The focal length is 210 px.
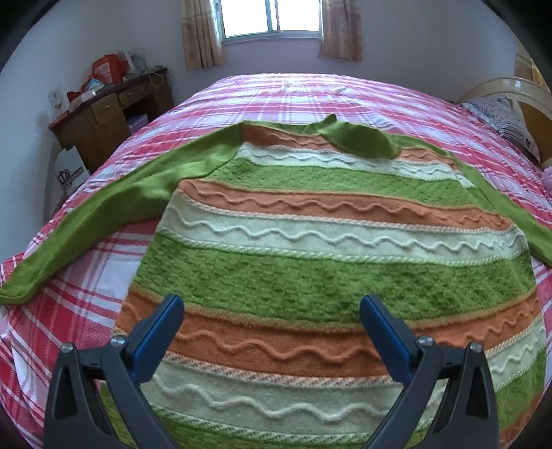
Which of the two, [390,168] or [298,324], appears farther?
[390,168]

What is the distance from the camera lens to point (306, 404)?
0.269ft

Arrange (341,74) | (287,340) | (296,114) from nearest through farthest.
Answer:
(287,340)
(296,114)
(341,74)

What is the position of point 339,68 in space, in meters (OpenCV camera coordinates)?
(0.644, -1.532, 1.413)

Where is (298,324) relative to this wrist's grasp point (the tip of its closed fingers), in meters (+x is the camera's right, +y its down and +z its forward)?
(0.017, 0.016, -0.018)

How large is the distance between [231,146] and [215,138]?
2.9cm

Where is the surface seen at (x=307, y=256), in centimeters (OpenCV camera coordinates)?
(2.6, 1.5, 14.2)

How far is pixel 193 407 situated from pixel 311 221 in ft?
0.503

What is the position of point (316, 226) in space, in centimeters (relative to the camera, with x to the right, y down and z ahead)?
(3.7, -0.7, 16.0)

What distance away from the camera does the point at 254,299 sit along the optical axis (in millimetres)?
125

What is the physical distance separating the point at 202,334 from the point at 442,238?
0.662ft

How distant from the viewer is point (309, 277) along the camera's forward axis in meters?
0.132

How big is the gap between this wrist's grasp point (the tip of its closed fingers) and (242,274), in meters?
0.021

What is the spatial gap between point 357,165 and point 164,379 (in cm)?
26.8

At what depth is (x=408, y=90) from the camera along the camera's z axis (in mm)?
792

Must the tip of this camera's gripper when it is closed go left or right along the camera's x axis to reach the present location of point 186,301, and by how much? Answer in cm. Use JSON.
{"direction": "left", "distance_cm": 5.3}

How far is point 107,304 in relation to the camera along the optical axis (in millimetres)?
124

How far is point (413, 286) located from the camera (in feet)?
0.385

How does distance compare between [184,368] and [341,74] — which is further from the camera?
[341,74]

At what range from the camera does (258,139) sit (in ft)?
0.856

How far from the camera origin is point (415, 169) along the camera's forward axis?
0.214m

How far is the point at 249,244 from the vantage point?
15.2 centimetres

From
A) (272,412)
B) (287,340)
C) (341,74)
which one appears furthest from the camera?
(341,74)

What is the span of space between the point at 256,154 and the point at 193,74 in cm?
211.0

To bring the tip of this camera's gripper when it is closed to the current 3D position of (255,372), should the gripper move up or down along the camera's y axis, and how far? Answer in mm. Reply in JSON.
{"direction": "down", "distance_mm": 39}

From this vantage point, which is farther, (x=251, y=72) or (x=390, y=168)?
(x=251, y=72)

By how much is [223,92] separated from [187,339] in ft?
2.450
